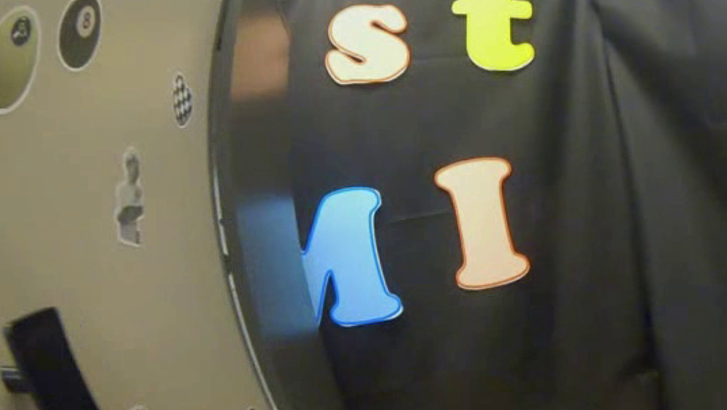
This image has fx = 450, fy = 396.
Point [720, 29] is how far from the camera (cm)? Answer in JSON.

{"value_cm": 55}

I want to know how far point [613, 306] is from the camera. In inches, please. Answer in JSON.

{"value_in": 31}

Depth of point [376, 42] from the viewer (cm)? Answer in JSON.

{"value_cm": 91}

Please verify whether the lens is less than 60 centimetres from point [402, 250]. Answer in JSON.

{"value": false}

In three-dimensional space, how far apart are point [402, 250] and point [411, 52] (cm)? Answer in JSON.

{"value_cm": 49}

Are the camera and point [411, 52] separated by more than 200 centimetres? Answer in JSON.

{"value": false}

